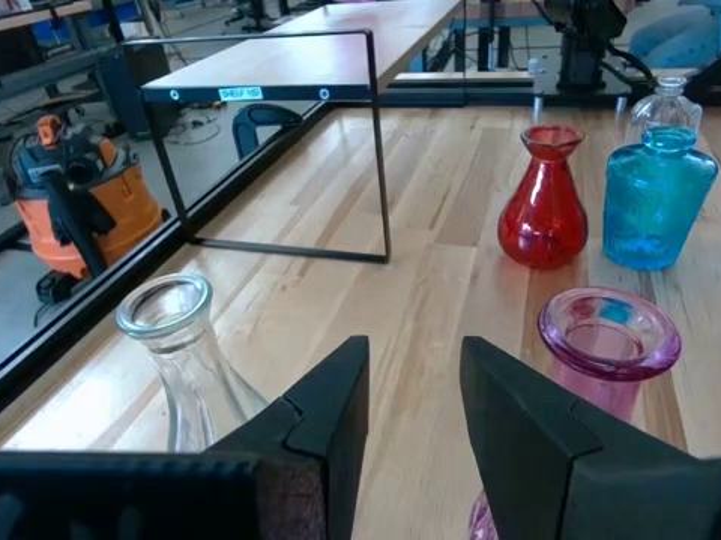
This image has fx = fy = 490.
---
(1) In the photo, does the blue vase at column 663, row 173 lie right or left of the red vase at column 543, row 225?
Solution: Right.
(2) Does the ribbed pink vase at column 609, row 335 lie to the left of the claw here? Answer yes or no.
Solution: No.
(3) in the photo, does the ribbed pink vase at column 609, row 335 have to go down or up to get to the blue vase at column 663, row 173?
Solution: Up.
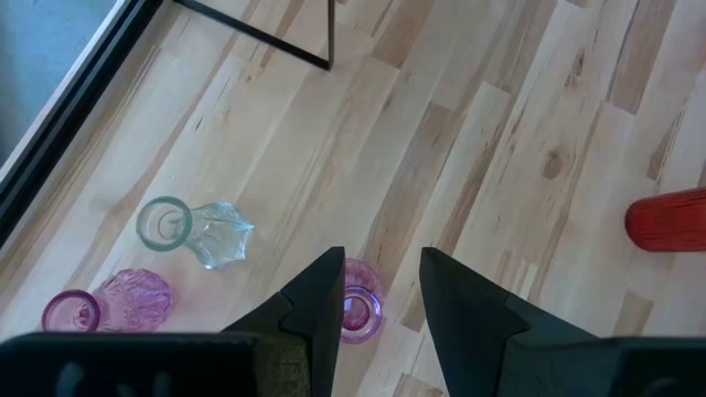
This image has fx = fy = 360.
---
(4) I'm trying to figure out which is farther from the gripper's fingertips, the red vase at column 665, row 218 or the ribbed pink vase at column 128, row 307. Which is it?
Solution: The red vase.
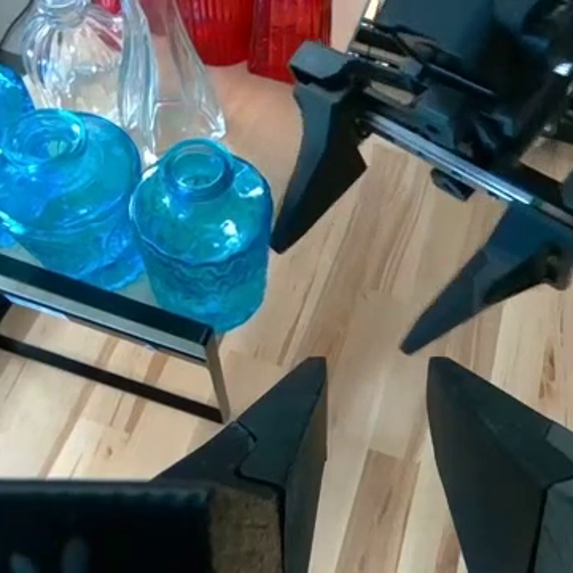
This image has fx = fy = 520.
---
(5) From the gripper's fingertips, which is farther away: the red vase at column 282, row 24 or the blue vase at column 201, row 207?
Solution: The red vase.
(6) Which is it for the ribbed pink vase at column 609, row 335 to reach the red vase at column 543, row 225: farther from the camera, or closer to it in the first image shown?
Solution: Farther.
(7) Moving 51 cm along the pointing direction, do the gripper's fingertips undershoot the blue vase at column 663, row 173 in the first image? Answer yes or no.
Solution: No.
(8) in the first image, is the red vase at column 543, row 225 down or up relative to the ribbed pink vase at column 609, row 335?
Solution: Up.
